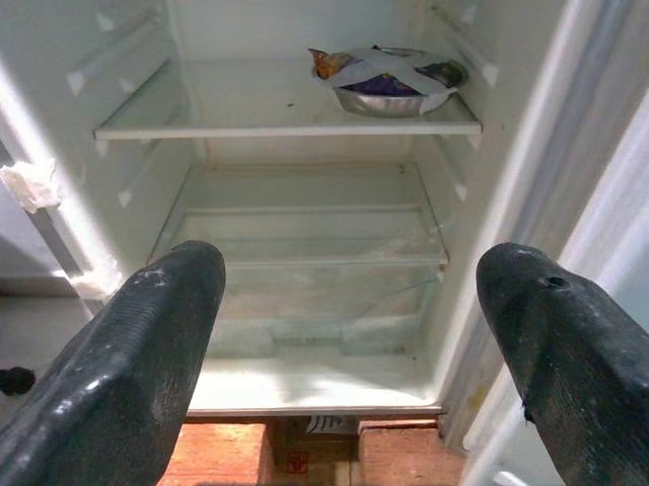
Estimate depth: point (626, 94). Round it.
The depth is 24 cm.
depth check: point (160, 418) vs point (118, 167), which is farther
Point (118, 167) is further.
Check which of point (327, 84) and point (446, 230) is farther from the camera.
I'd go with point (446, 230).
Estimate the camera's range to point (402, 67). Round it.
It's 43 cm away.
